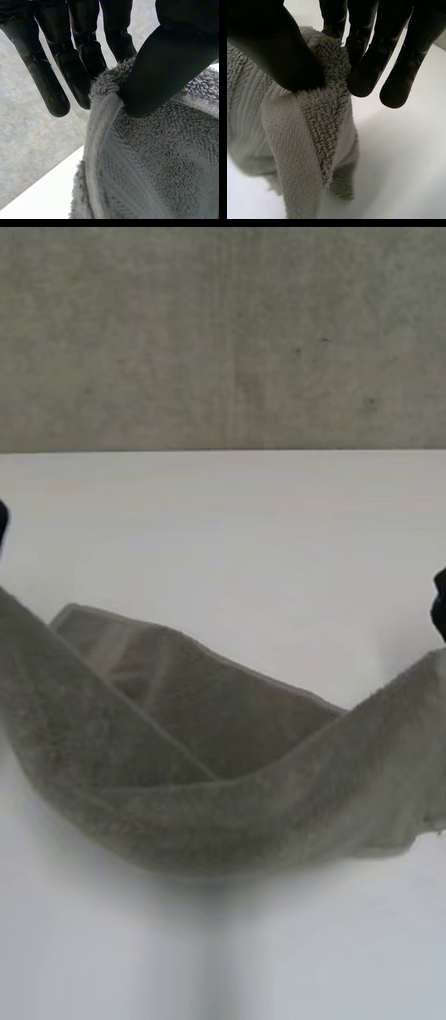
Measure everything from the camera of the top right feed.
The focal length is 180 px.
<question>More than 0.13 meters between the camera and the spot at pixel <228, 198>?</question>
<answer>yep</answer>
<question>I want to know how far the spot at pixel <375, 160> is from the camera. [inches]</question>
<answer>Estimated at 10.5 inches.</answer>
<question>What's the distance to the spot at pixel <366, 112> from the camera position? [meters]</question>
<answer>0.331 meters from the camera.</answer>
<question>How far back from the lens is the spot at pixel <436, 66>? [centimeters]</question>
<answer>The camera is 50.9 centimeters from the spot at pixel <436, 66>.</answer>
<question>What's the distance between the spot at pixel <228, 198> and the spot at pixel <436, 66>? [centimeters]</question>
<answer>Just about 55.7 centimeters.</answer>
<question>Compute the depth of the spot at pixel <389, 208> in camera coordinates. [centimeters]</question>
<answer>Maybe 22.3 centimeters.</answer>
